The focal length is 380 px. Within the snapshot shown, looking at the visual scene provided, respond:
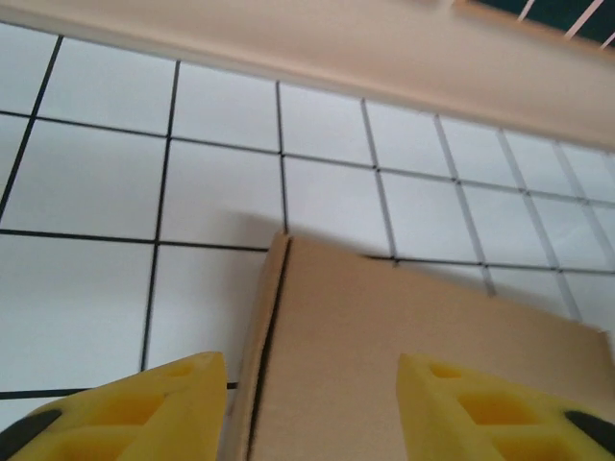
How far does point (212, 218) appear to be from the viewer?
300 mm

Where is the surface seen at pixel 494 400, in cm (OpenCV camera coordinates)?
(3.6, 3.2, 7.2)

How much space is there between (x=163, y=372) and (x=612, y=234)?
0.56 meters

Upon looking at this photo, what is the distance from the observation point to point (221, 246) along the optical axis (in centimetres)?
29.1

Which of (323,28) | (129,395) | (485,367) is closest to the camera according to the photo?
(129,395)

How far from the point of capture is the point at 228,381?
0.25 meters

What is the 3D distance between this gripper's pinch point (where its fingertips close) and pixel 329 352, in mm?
142

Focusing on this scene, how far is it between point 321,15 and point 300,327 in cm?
31.5

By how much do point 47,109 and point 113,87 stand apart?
5.6cm

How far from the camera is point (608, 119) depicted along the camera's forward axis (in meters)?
0.55

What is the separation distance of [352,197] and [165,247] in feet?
0.56

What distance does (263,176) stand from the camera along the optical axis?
335 mm

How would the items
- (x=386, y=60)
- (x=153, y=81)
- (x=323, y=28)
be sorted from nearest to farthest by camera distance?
(x=153, y=81)
(x=323, y=28)
(x=386, y=60)

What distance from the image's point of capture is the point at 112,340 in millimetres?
237

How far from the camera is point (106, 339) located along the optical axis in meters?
0.24

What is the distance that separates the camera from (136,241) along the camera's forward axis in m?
0.27

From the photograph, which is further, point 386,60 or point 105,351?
point 386,60

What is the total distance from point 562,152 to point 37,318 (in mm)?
613

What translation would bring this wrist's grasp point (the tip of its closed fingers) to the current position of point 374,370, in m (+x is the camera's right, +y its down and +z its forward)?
(0.041, 0.051, 0.142)

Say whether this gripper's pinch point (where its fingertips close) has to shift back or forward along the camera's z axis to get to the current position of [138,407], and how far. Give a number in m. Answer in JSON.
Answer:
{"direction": "back", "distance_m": 0.021}

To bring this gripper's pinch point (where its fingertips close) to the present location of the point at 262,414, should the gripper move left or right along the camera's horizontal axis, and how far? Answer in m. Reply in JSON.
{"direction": "left", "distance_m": 0.024}

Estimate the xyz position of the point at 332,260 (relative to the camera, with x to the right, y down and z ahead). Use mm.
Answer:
(19, 19, 260)

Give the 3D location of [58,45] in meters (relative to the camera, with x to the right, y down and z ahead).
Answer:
(-0.219, -0.165, 0.332)

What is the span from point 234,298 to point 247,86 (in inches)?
8.71

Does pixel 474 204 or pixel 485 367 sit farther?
pixel 474 204

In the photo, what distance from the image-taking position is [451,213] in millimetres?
389

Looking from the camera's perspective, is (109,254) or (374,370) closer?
(374,370)
